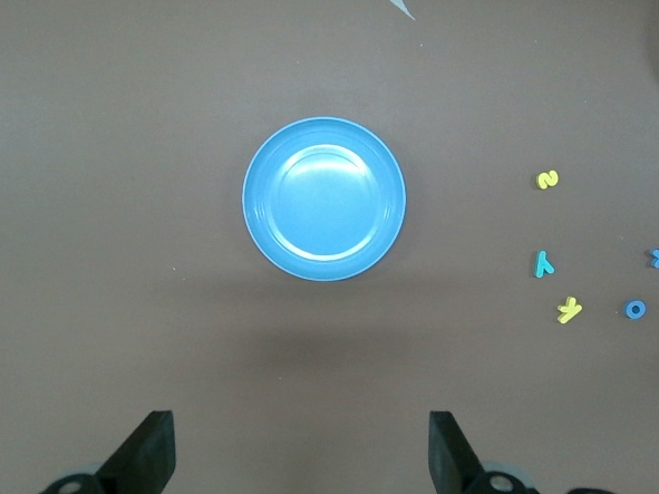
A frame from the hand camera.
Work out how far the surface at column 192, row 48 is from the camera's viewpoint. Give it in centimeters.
approx. 52.4 centimeters
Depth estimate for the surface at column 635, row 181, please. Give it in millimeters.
approx. 543 millimeters
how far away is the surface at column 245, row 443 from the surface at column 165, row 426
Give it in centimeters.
approx. 50.2 centimeters
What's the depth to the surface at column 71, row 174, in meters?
approx. 0.544 meters
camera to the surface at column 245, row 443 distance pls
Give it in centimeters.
approx. 59.3 centimeters
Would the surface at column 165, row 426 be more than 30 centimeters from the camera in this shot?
no
